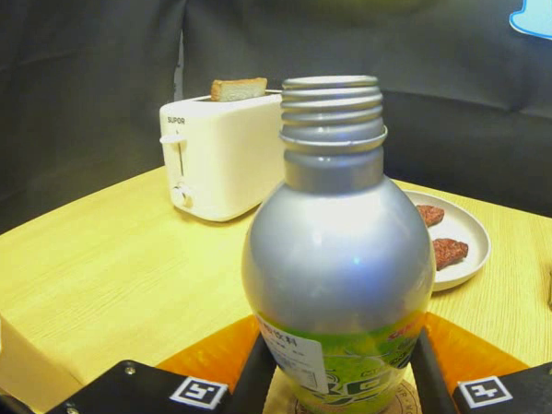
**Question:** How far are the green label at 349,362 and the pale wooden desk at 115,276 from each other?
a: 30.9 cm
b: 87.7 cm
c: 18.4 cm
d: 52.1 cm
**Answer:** a

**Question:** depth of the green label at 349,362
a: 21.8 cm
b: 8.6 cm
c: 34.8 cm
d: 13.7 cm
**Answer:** b

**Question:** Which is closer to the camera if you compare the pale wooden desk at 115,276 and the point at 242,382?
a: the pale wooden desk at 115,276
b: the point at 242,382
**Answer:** b

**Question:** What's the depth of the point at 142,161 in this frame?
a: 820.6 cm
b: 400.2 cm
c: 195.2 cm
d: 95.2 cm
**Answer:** d

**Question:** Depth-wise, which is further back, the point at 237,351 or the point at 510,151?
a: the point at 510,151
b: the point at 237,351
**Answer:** a

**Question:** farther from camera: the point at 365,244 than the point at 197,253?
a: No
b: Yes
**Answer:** a

